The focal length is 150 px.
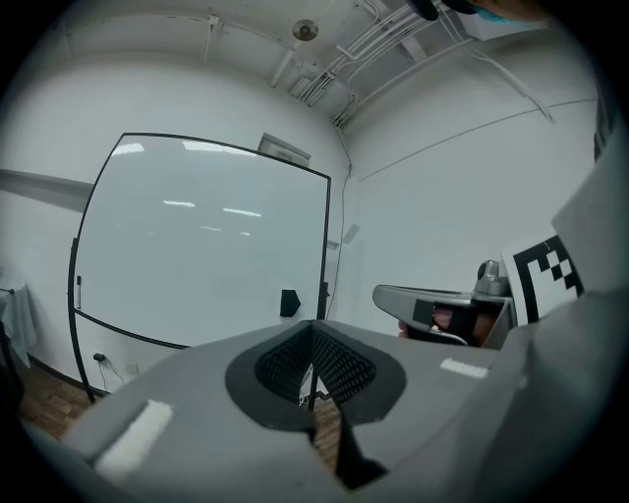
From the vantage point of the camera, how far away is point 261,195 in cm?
60.2

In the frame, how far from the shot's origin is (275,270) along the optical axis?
23.16 inches

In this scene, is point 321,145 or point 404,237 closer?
point 404,237

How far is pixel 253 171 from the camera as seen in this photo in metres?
0.595

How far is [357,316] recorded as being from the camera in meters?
1.101

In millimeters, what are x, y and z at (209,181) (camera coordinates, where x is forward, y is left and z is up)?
(508, 427, 283)

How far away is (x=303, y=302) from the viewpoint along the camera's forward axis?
621 mm

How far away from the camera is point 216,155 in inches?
20.71

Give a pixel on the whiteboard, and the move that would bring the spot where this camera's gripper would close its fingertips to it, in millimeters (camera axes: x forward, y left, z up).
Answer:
[196,246], offset (356, 441, 67)

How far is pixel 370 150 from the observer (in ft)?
4.381

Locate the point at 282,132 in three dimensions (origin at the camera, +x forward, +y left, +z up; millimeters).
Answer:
(1086, 269, 1033)

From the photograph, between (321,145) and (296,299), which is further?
(321,145)

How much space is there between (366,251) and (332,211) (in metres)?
0.455

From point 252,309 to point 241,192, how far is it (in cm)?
48.2

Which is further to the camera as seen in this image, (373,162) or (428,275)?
(373,162)

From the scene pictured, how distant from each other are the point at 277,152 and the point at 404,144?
1.129 meters

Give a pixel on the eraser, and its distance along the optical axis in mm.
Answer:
(290, 303), 572 mm

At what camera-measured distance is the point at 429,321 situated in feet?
0.286

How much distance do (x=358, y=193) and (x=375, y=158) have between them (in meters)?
0.411
